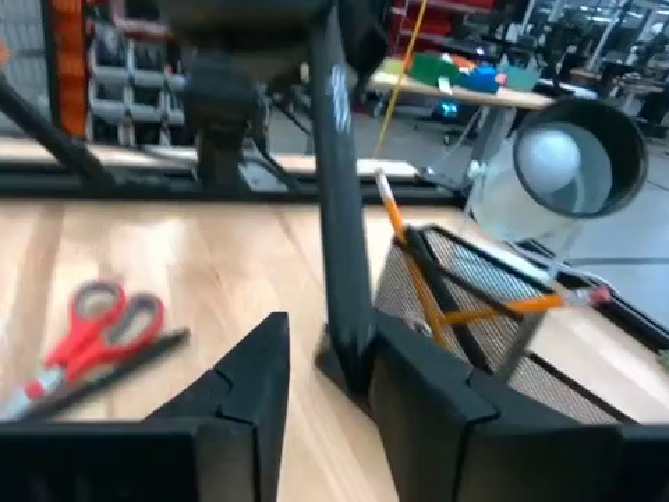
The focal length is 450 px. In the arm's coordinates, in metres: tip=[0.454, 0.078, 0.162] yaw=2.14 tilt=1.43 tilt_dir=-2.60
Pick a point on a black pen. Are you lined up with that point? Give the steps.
Black pen: at (337, 195)
Spot straight below the gripper: (324, 330)
Offset right in the image ≈ -0.003 m
Offset up in the image ≈ 0.006 m
Image right, in the arm's axes = (cos(yaw), sin(yaw)) = (cos(2.14), sin(2.14)) = (-0.539, 0.842)
Image up, in the arm's axes = (-sin(yaw), cos(yaw)) = (-0.842, -0.539)
Move = offset right × image right + offset up × image up = -0.003 × (-0.539, 0.842) + 0.006 × (-0.842, -0.539) = (-0.003, -0.006) m
Target = tip + move = (0.454, 0.078) + (-0.003, -0.006) = (0.451, 0.072) m
Length of the move = √((-0.003)² + (-0.006)²) = 0.007 m
Lined up (within 0.02 m)? 0.007 < 0.02, so yes
